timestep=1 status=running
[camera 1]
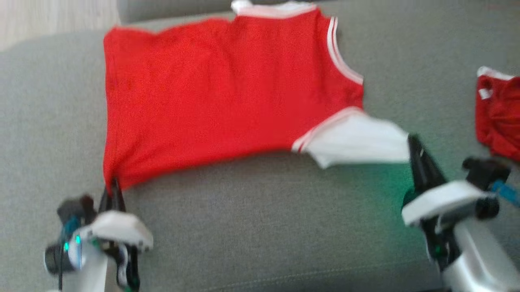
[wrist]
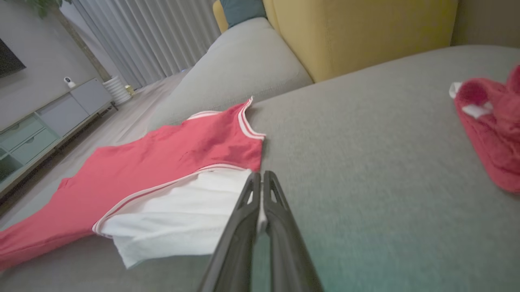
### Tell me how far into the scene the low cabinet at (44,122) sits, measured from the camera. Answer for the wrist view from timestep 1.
185.6 centimeters

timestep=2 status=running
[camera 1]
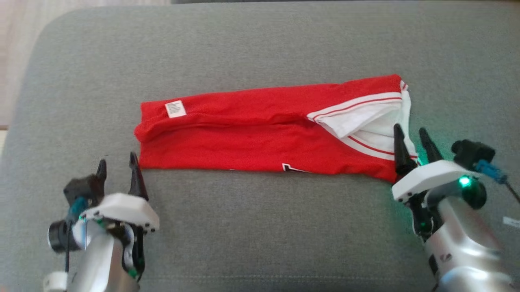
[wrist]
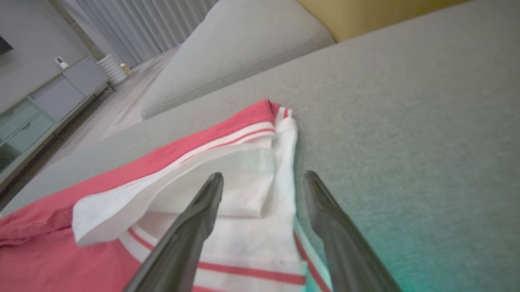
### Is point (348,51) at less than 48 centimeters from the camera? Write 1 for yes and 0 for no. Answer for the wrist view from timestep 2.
1

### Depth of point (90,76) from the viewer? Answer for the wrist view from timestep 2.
236.8 centimeters

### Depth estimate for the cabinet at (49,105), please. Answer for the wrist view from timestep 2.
184.6 centimeters

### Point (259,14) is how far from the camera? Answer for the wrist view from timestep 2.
65.6 centimeters

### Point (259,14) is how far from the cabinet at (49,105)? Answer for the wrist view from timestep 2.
236.3 centimeters

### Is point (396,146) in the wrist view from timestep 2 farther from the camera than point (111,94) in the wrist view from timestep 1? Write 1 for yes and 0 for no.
0

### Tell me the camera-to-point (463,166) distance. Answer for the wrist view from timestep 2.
10.3 centimeters

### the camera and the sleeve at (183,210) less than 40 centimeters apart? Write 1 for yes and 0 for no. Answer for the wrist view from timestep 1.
1

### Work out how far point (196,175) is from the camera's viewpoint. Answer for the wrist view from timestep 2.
14.2 centimeters

